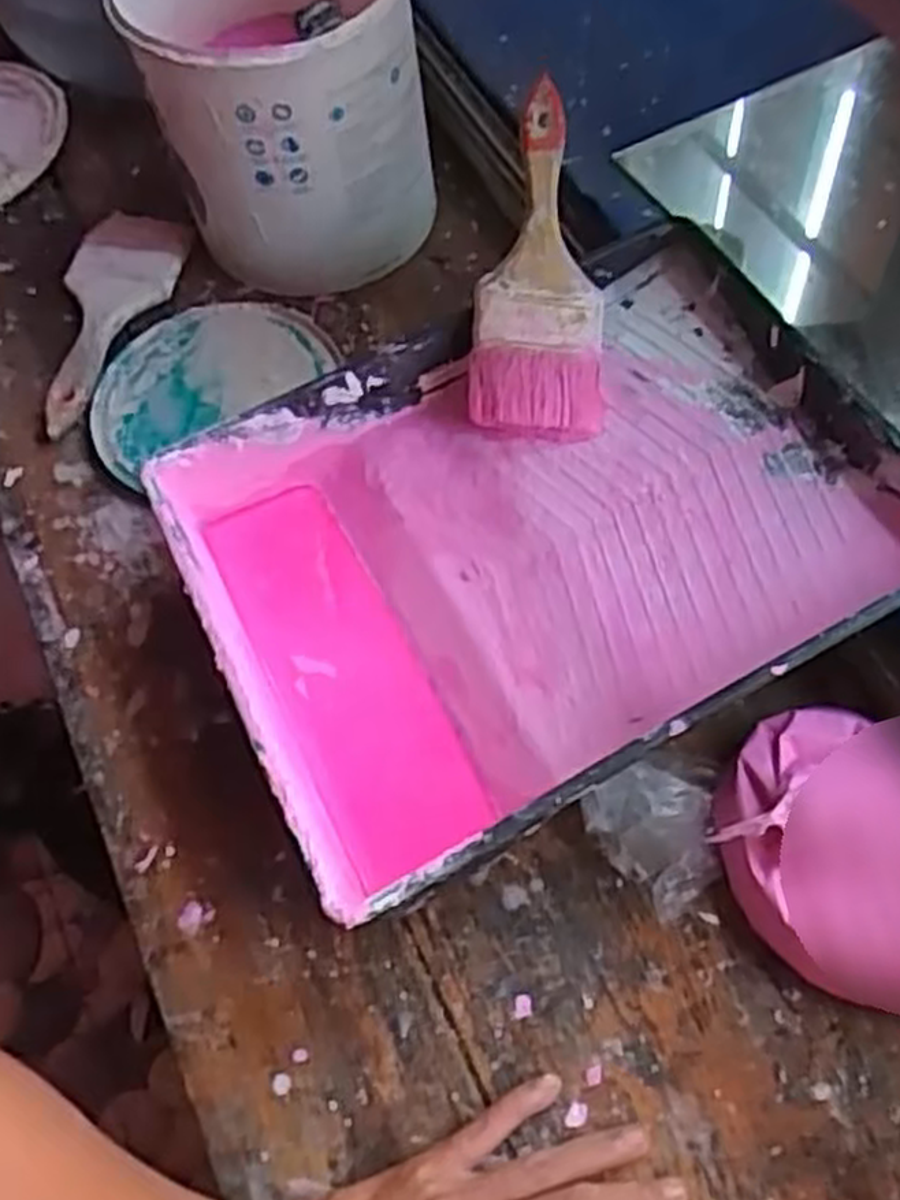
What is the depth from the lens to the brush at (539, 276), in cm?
59.5
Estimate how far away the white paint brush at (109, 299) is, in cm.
71.0
